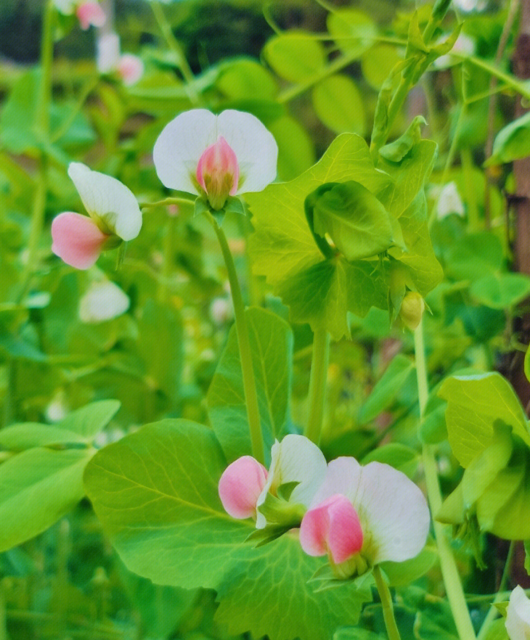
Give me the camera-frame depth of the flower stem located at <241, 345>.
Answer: About 24.4 centimeters.
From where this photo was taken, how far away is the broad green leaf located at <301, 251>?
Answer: About 25.9 centimeters.
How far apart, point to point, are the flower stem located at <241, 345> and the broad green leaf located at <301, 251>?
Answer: About 3.2 centimeters.
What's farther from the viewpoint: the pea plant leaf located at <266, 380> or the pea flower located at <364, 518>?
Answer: The pea plant leaf.
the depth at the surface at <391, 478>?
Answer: About 21.2 centimeters.
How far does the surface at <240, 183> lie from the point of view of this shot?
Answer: About 23.5 centimeters.
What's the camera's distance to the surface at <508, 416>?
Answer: About 21.5 centimeters.
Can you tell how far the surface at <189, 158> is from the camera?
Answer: About 23.3 centimeters.
